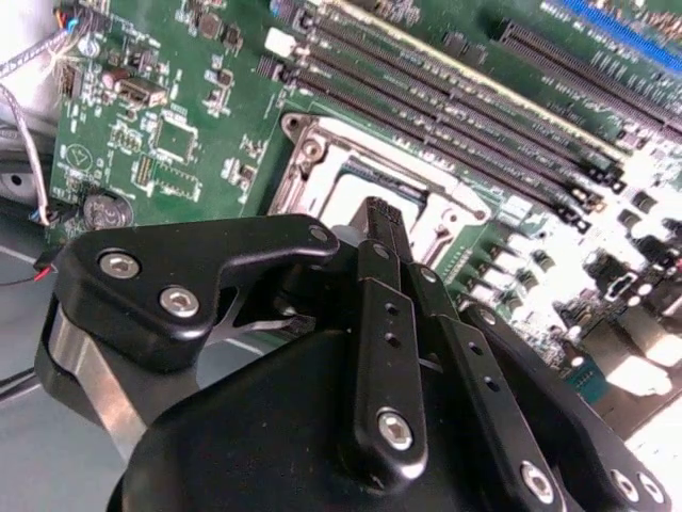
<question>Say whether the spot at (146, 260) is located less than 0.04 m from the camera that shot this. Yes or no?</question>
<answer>No</answer>
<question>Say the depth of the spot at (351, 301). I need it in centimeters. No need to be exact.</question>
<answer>10 cm</answer>
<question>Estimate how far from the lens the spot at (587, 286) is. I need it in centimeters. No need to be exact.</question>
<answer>21 cm</answer>
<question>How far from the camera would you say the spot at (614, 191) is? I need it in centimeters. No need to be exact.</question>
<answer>17 cm</answer>
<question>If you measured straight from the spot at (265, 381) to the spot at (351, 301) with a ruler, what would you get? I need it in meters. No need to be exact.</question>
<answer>0.03 m</answer>
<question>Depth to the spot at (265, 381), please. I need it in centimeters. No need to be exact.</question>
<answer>7 cm</answer>
